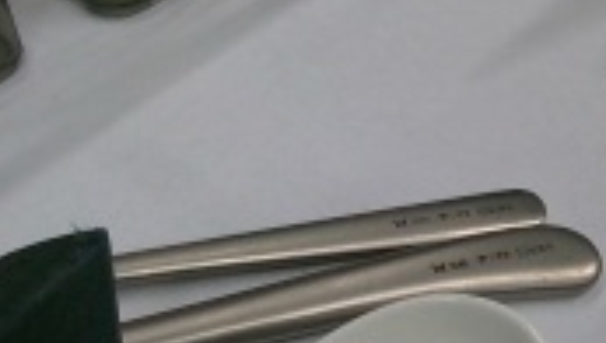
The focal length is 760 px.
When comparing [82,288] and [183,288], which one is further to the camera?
[183,288]

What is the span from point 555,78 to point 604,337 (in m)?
0.088

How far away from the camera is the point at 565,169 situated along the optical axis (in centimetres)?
19.1

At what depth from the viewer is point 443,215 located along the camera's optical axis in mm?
175

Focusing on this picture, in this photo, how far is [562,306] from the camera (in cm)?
16.2

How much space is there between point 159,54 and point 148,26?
13 mm

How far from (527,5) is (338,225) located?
115 mm

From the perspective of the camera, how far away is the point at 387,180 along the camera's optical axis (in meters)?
0.188

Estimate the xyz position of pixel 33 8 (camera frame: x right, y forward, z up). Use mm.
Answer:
(-75, 233, 46)

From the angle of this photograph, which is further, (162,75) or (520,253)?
(162,75)

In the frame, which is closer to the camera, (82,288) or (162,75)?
(82,288)

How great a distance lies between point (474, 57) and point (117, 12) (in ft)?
0.341

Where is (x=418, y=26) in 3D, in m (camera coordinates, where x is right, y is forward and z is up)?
(0.036, 0.232, 0.044)

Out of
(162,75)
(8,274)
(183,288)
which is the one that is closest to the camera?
(8,274)

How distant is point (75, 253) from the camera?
0.260 feet

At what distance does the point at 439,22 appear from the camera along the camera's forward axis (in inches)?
9.23

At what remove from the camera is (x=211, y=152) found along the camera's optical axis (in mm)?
195

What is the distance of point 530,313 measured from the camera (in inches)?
6.32

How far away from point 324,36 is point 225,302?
99mm

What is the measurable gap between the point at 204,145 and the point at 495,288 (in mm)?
81

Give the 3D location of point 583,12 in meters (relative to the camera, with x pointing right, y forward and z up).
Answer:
(0.092, 0.240, 0.052)

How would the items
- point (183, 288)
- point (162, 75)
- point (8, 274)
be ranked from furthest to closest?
point (162, 75) > point (183, 288) > point (8, 274)

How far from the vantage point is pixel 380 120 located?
0.667 ft
